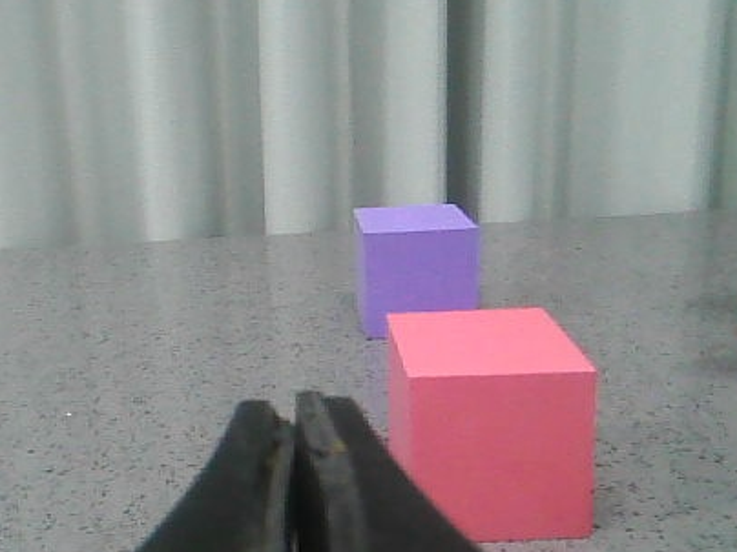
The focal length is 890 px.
Q: Depth estimate for the purple cube @ 416,268, please. Roughly is fine.
A: Estimated at 48cm.
Q: Depth of the red-pink cube @ 491,425 from the viewer? Roughly is fine.
A: The red-pink cube @ 491,425 sits about 30cm away.
Q: checking depth order, point 336,460 or point 575,297 nearer the camera?
A: The closer one is point 336,460.
Q: Say the depth of point 571,101. Roughly is fine.
A: Estimated at 76cm.
Q: Point 203,545 and point 380,101: which of them is farther from the lens?
A: My answer is point 380,101.
Q: Please tell me the depth of point 451,20 as seen from the camera. Roughly is fine.
A: Roughly 72cm.
